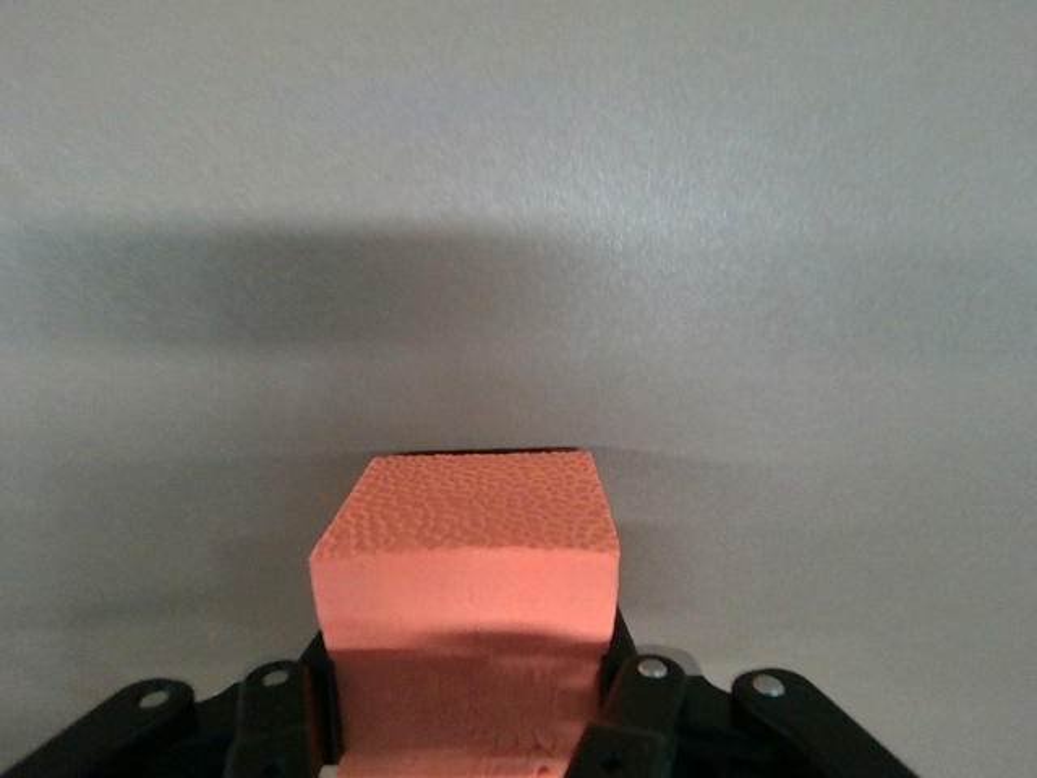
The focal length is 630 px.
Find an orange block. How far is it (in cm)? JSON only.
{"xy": [465, 568], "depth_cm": 11.7}
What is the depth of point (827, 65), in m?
0.150
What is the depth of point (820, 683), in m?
0.188
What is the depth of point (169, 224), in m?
0.151
